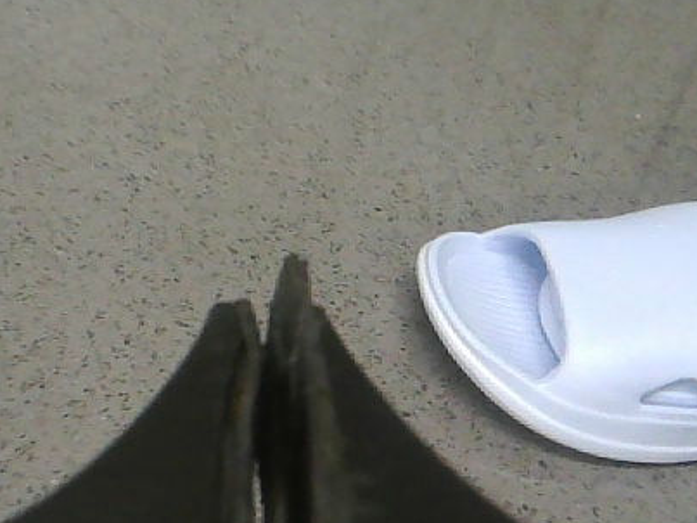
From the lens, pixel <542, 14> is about 58.7 centimeters away.
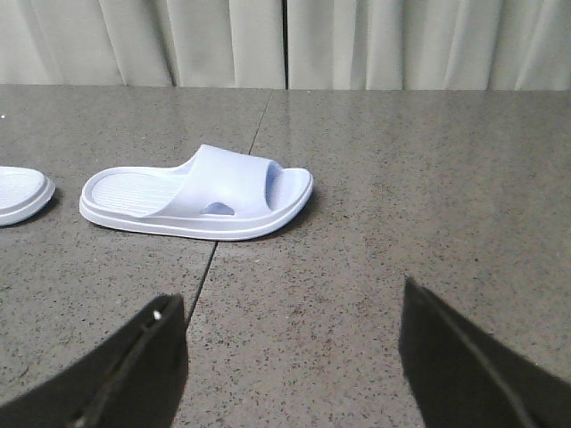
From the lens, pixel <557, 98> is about 68.1 centimeters away.
